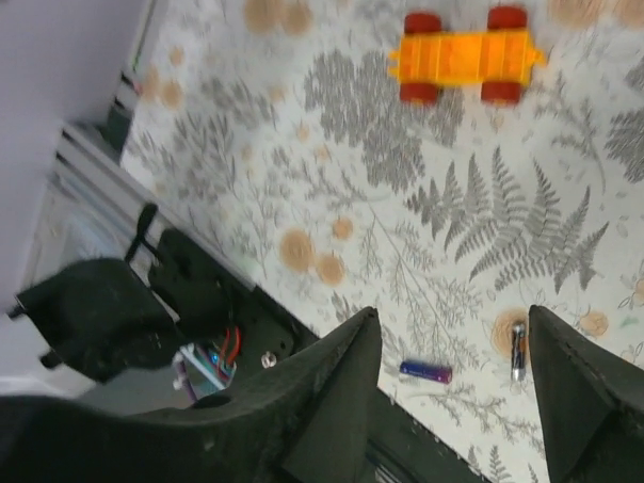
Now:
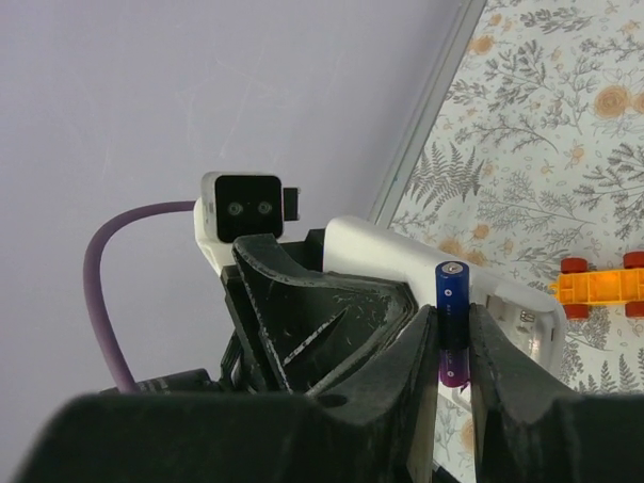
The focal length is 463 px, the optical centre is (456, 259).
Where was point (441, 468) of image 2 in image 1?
[258, 287]
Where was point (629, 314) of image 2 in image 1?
[486, 98]
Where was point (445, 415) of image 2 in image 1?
[261, 226]
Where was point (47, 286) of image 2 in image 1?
out of view
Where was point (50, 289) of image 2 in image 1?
out of view
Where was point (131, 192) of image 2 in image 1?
out of view
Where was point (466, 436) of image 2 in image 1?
[291, 253]
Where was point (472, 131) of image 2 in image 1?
out of view
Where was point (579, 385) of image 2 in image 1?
[419, 193]
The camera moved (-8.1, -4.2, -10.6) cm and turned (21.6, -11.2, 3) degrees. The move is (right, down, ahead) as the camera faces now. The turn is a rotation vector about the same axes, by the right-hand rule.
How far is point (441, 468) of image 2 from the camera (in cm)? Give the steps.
Same point in image 1: (258, 287)
Lens distortion: small
With the camera's turn undone = (258, 287) rotated by (-21.6, 11.2, -3) degrees = (351, 477)
Shift in x = 351 − 441 = -90 px
Pixels from centre = 351 − 456 = -105 px
Depth = (focal length × move right − pixels from centre × move ahead) ÷ shift = (463 × (-8.1) − (-105) × (-10.6)) ÷ (-90) = (-3750.3 − 1113) ÷ (-90) = -4863.3 ÷ (-90) = 54.0 cm
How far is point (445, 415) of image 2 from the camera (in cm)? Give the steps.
Same point in image 1: (261, 226)
Lens distortion: small
With the camera's turn undone = (261, 226) rotated by (-21.6, 11.2, -3) degrees = (358, 410)
Shift in x = 358 − 445 = -87 px
Pixels from centre = 358 − 456 = -98 px
Depth = (focal length × move right − pixels from centre × move ahead) ÷ shift = (463 × (-8.1) − (-98) × (-10.6)) ÷ (-87) = (-3750.3 − 1038.8) ÷ (-87) = -4789.1 ÷ (-87) = 55.0 cm
